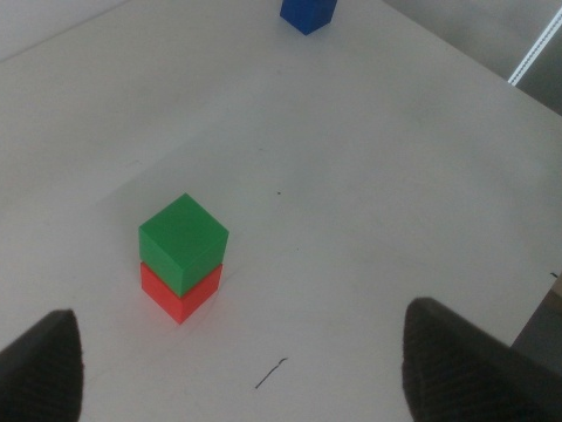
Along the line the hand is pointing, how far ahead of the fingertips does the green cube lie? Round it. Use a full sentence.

The forward offset of the green cube from the gripper's fingertips along the gripper's pointing direction is 26 cm.

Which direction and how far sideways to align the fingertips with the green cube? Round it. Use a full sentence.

The TCP must translate sideways to align with the green cube, by 4 cm to the left.

